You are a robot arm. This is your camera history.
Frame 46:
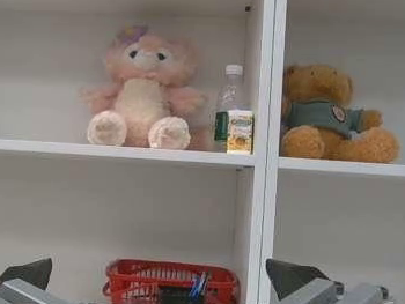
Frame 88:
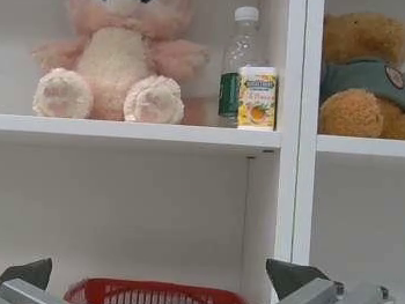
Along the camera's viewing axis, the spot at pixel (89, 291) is 69.0 cm out.
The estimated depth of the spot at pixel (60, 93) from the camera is 51.9 cm.
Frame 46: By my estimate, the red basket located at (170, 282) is 79.7 cm from the camera.
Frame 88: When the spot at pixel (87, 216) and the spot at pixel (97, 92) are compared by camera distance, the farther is the spot at pixel (87, 216).
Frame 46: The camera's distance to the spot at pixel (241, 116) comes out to 81.2 cm.
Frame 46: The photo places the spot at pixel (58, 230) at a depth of 98.2 cm.
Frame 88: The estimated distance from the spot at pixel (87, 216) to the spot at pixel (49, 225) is 6.7 cm.
